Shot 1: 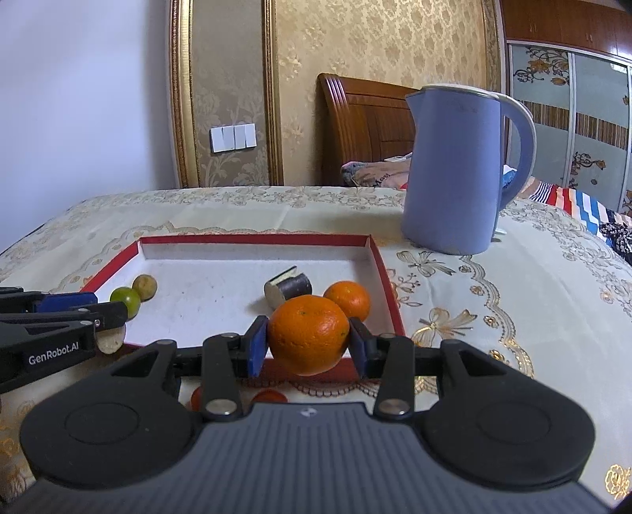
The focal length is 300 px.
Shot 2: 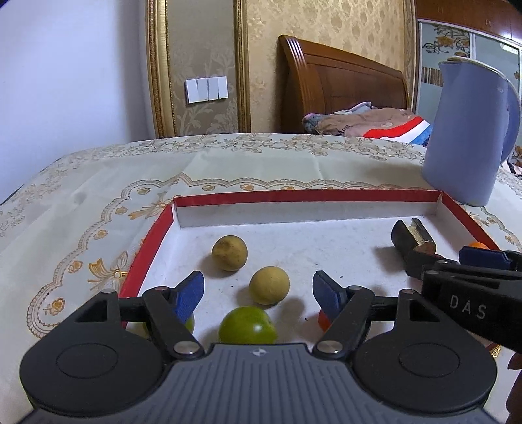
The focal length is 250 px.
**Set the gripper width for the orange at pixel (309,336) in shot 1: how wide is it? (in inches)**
1.4 inches

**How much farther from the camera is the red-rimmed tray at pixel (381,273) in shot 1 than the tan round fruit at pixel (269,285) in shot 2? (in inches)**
5.3 inches

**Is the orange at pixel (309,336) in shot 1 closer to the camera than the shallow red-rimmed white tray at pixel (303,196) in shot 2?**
Yes

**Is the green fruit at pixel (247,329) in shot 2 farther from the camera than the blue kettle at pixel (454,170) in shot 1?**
No

